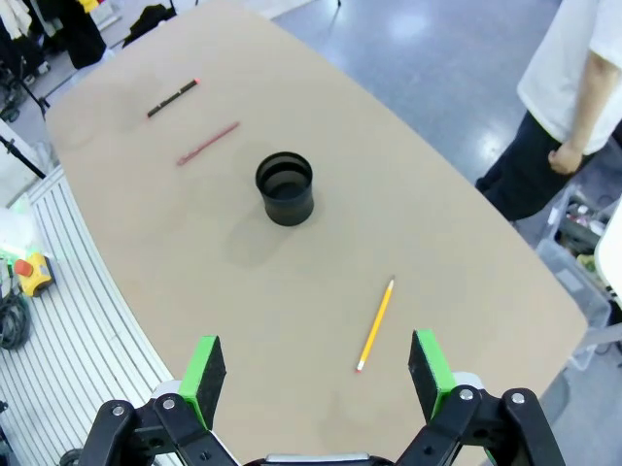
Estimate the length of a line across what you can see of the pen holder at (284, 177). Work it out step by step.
True size ≈ 11.8 cm
Edges: (283, 151), (285, 225)
Apparent size = sqrt((285 - 283)^2 + (225 - 151)^2) = 74 px
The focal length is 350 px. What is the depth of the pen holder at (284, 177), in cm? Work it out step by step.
Depth = focal length * true size / apparent size = 350 * 11.8 / 74 = 55.8 cm
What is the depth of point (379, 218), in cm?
57.6
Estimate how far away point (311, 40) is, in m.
1.987
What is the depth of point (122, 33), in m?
2.082
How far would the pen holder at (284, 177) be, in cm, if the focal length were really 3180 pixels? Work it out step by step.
Depth = focal length * true size / apparent size = 3180 * 11.8 / 74 = 507.1 cm
